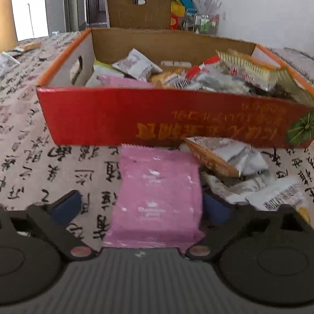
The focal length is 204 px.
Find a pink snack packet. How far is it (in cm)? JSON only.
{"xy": [159, 191], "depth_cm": 14.0}
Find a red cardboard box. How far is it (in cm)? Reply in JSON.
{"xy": [118, 117], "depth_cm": 17.2}
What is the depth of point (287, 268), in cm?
4.1
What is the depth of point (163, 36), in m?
0.321
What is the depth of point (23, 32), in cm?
210.6
